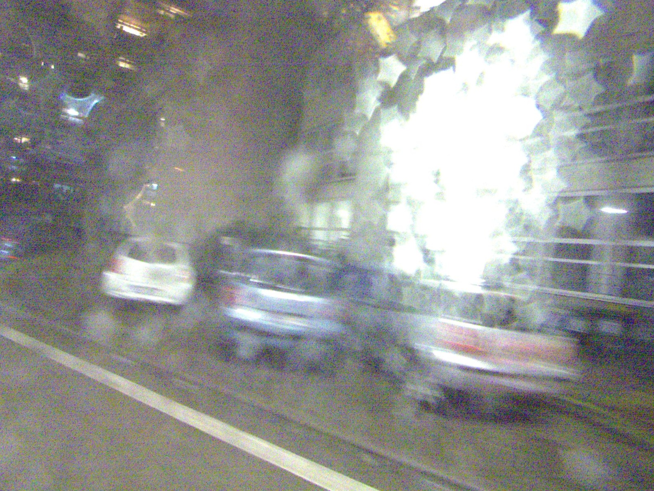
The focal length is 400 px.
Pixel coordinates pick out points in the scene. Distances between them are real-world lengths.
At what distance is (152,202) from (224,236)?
7.60m

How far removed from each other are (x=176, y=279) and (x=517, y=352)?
630 cm

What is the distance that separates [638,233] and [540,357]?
1114cm

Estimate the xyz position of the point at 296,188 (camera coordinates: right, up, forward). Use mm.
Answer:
(-1681, 2986, 22264)

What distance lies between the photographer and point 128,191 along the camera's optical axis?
28111 mm

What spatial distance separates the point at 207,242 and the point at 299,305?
1145 cm

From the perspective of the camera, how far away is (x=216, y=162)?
21.4m

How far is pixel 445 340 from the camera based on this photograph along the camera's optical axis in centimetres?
441

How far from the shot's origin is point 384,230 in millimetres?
18706

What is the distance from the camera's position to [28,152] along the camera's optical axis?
2455cm

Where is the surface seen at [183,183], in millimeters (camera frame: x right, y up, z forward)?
(-7386, 3031, 20448)

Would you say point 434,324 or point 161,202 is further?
point 161,202

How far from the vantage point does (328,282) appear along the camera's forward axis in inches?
214

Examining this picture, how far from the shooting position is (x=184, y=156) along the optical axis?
66.8ft

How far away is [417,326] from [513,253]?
9983mm

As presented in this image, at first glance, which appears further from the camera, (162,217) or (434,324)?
(162,217)

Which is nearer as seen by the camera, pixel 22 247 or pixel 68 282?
pixel 68 282

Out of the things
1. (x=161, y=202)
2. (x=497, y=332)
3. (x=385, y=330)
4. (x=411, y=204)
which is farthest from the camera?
(x=161, y=202)

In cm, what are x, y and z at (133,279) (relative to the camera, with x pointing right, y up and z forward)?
(-384, -65, 781)

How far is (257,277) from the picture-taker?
16.9ft

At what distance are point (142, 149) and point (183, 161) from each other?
18.9 feet

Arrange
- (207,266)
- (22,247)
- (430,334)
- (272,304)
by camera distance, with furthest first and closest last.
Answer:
(207,266), (22,247), (272,304), (430,334)

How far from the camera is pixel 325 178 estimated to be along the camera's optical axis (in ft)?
68.4
